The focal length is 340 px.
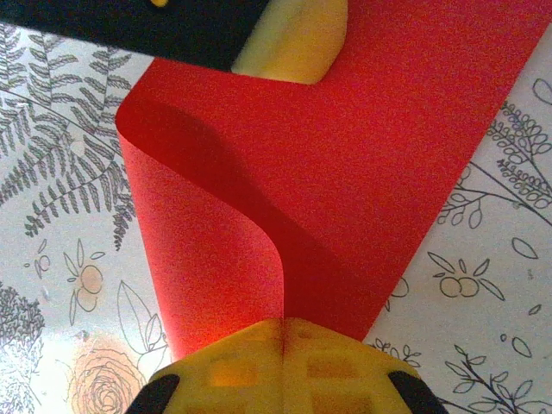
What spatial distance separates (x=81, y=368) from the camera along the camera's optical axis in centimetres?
12.5

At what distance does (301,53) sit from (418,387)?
0.223 ft

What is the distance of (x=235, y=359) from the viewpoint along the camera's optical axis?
0.229 feet

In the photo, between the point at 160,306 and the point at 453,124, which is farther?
the point at 160,306

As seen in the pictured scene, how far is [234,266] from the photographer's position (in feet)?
0.320

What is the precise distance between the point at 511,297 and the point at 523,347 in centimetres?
1.2

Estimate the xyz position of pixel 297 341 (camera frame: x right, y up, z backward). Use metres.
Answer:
(0.004, -0.030, -0.075)

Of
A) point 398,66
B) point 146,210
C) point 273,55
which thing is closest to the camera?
point 273,55

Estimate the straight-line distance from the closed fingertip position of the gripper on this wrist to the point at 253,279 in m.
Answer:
0.017

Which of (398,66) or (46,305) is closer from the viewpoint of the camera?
(398,66)

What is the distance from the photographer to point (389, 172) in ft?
0.282

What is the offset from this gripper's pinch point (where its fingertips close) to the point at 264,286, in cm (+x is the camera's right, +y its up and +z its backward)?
(-0.5, 1.3, -0.2)

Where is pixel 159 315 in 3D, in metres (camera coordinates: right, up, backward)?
(-0.040, -0.037, -0.113)

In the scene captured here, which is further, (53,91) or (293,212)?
(53,91)

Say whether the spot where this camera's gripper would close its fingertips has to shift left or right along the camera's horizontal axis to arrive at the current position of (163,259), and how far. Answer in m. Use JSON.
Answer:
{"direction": "left", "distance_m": 0.037}

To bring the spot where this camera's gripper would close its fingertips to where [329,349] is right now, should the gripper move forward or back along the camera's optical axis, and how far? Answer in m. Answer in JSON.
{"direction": "back", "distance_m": 0.022}

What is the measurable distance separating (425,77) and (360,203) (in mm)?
35

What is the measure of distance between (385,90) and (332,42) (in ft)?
0.060

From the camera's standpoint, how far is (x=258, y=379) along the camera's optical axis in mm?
62

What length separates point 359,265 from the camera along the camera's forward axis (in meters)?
0.088

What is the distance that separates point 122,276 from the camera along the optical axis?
0.388 feet

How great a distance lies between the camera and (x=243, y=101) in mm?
96

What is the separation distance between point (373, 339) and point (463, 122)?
0.198ft

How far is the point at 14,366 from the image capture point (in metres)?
0.137

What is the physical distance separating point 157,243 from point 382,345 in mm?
73

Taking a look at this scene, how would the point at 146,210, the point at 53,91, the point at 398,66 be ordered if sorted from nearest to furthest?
the point at 398,66
the point at 146,210
the point at 53,91

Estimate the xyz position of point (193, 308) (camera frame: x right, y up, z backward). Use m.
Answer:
(-0.026, -0.031, -0.102)
